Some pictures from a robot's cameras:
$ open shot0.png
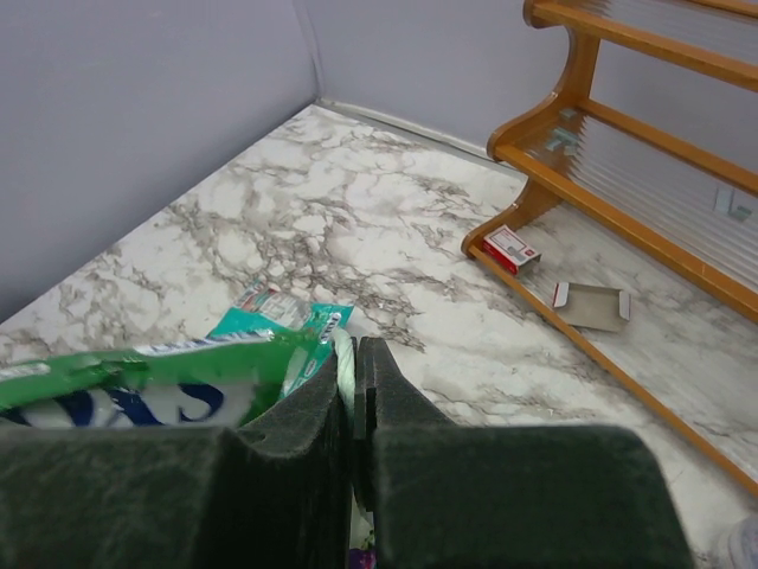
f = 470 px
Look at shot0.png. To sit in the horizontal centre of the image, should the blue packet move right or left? Right
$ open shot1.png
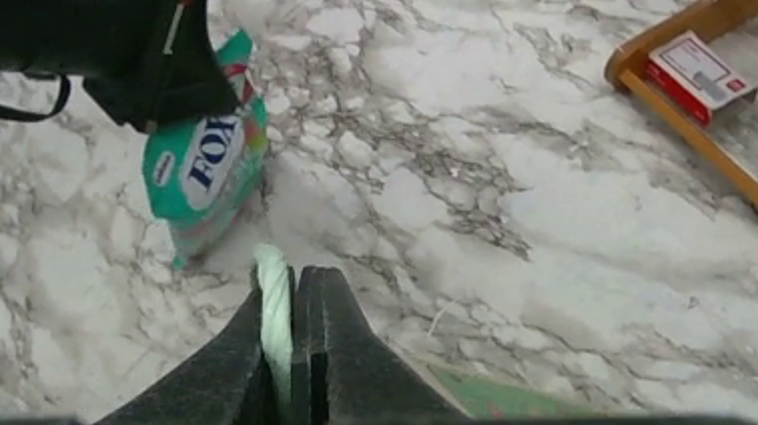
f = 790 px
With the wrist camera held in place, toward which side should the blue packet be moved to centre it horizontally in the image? Right
